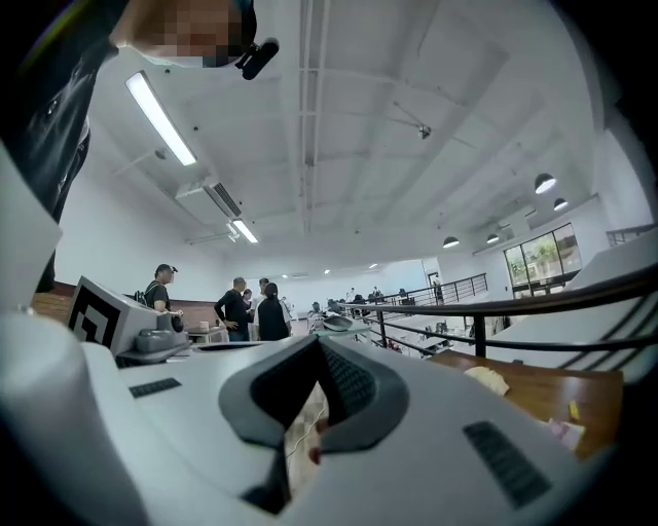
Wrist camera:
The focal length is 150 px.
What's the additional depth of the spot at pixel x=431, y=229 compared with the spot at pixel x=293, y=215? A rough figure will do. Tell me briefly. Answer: Around 1.5 m, I think.
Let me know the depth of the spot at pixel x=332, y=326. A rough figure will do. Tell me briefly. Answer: Roughly 2.0 m from the viewpoint.
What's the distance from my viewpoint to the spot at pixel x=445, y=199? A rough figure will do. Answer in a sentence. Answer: That's 4.0 m.
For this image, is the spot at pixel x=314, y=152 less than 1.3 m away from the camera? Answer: No.
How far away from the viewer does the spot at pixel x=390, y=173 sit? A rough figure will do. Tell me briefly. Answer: 3.1 m from the camera.
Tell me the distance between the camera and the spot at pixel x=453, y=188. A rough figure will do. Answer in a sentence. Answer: Its depth is about 3.5 m.
